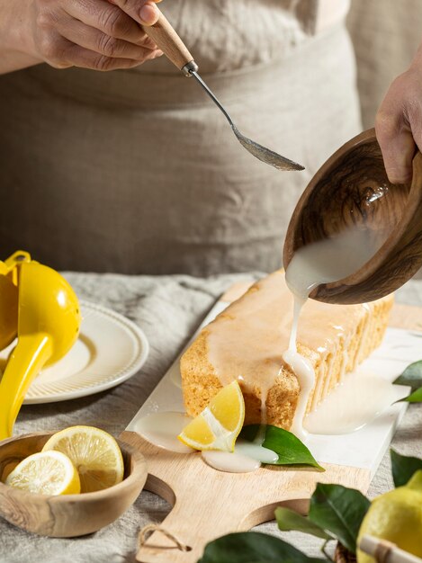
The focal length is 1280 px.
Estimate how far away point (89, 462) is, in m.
0.99
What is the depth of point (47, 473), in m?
0.96
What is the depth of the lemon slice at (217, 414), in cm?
109.8
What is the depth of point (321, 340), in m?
1.19
